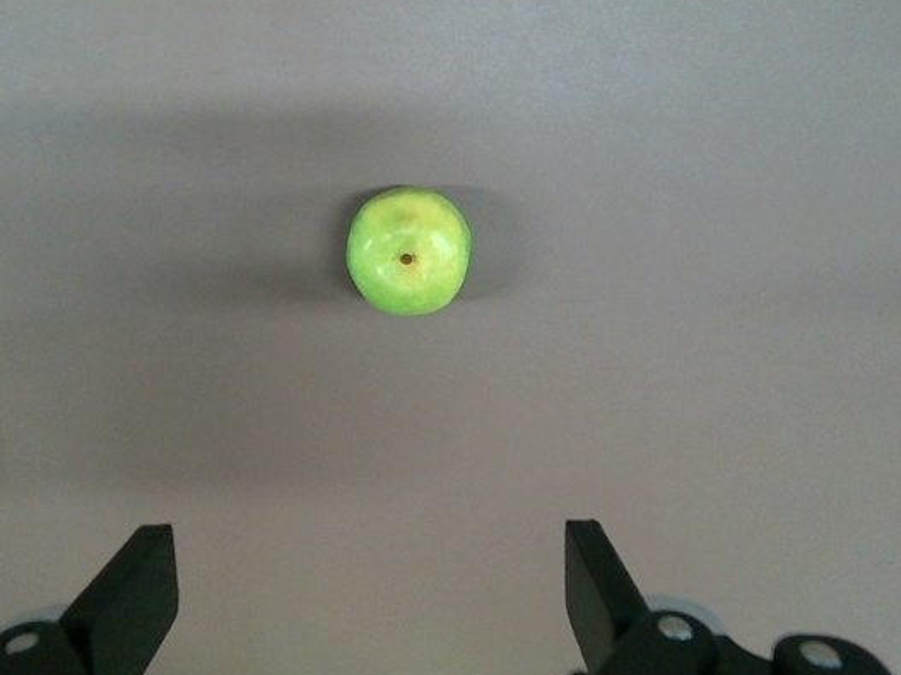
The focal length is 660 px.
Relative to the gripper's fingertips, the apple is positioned 0.9cm to the right, 5.9cm up and 24.1cm forward.
